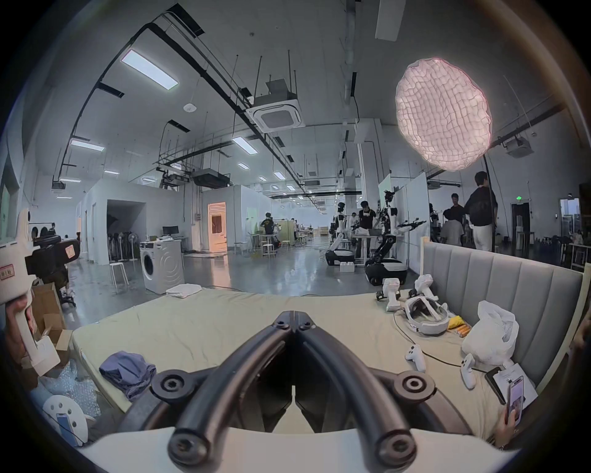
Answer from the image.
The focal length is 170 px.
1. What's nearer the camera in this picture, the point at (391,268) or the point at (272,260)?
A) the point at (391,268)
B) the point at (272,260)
A
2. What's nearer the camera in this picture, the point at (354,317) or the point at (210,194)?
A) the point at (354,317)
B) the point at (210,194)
A
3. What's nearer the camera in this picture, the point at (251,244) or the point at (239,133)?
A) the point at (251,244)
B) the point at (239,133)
B
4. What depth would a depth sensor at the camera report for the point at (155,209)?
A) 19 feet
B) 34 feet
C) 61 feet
A
